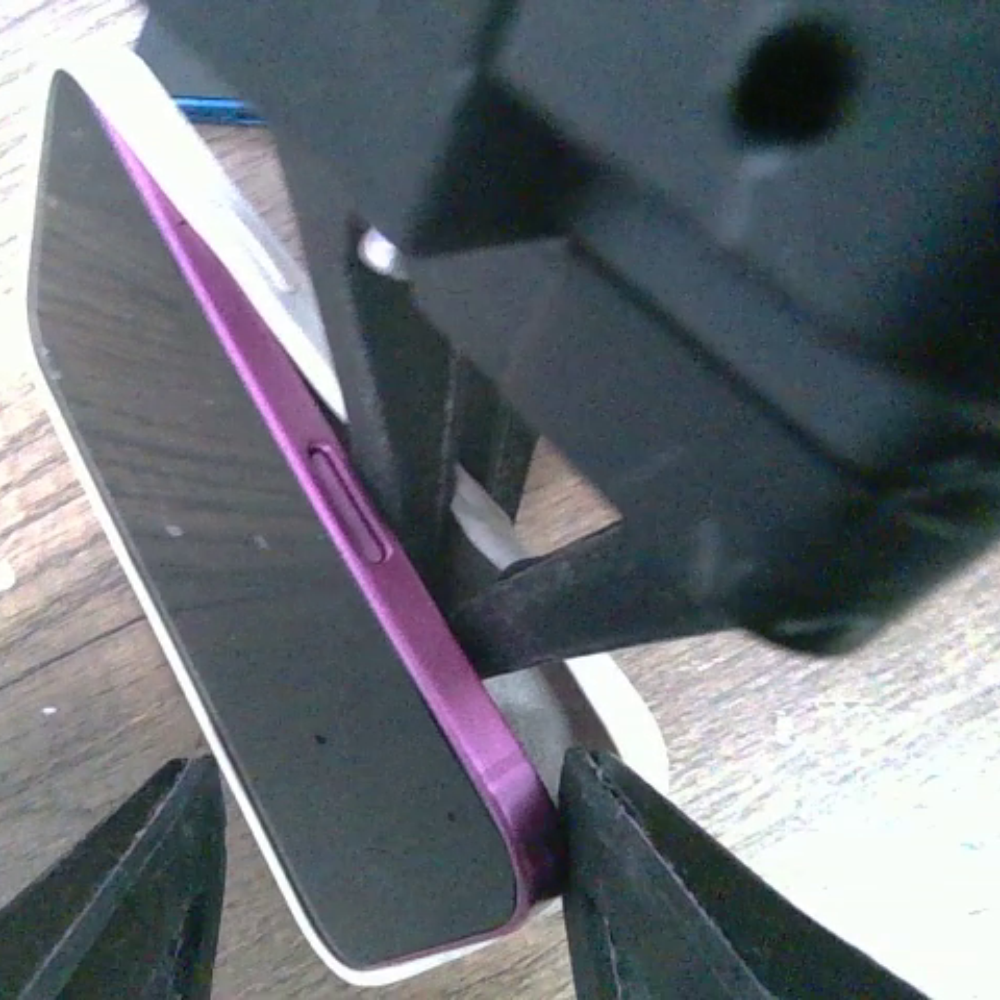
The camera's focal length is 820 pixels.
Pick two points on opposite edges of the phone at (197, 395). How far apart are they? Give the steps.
Physical size ≈ 13.9 cm
Endpoints: (50, 90), (465, 949)
Size in the image = sqrt((465 - 50)^2 + (949 - 90)^2) = 954 px
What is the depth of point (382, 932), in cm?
11.6
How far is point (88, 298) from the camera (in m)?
0.139
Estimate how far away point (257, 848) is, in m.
0.150
